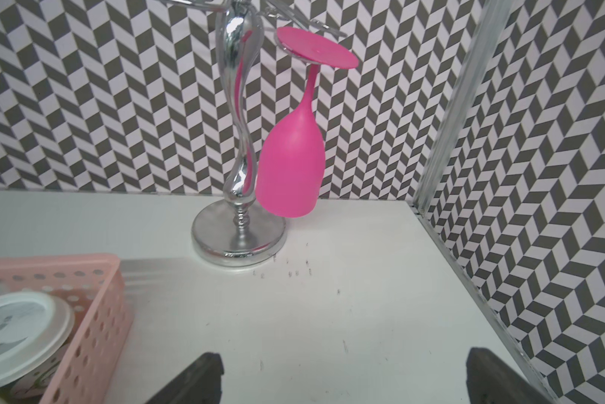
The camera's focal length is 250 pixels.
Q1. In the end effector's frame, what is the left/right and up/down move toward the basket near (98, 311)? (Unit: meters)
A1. Aligning the claw with the basket near (98, 311) in the tool frame takes 0.198 meters to the left and 0.074 meters down.

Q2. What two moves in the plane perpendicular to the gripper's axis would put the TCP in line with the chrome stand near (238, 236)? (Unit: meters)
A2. The gripper should go 0.145 meters to the left and 0.118 meters down.

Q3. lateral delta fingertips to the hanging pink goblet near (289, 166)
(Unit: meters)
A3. 0.046 meters to the left, roughly.

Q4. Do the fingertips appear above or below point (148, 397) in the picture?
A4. In the picture, the fingertips are above point (148, 397).

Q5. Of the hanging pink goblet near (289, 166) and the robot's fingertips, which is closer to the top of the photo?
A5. The hanging pink goblet near (289, 166) is closer to the top edge than the robot's fingertips.

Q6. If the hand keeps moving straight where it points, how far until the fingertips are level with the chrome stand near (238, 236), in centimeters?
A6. The chrome stand near (238, 236): 27.7 centimeters.

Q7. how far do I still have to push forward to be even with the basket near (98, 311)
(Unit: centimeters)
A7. 9.2 centimeters or so.

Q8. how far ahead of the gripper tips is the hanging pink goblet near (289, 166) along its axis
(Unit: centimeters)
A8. Estimated 20.7 centimeters.

